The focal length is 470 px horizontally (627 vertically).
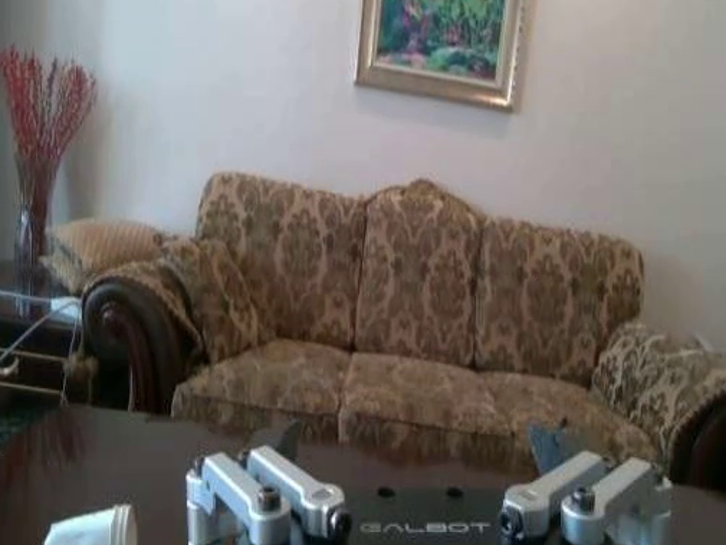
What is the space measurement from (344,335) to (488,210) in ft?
3.021

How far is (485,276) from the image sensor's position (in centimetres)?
214.0

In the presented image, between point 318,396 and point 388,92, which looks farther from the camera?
point 388,92

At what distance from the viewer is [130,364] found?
1.592 metres

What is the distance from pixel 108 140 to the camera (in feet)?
8.084

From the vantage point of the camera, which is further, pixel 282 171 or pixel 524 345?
pixel 282 171

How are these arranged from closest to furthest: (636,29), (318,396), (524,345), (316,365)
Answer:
(318,396), (316,365), (524,345), (636,29)

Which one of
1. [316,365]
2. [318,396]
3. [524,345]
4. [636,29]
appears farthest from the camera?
[636,29]

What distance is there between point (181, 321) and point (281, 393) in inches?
15.52

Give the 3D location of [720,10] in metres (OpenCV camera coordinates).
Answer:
(1.835, -1.006, 2.304)

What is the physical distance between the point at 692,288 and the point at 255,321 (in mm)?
2252

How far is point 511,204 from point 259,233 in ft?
4.193

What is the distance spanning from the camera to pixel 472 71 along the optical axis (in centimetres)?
237.2

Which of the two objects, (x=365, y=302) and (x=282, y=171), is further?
(x=282, y=171)

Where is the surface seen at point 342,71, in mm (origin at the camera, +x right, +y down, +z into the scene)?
(-98, -768, 2398)

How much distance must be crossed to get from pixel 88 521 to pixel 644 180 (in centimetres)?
260.7

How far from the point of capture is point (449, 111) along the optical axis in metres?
2.402

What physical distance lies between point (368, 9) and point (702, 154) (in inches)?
71.81

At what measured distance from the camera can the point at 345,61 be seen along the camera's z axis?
2394mm

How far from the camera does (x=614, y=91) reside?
2.355m

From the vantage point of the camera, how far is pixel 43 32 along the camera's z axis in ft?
8.000

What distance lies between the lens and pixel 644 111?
2355 millimetres

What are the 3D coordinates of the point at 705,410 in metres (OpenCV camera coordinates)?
(1.139, 0.344, 1.484)
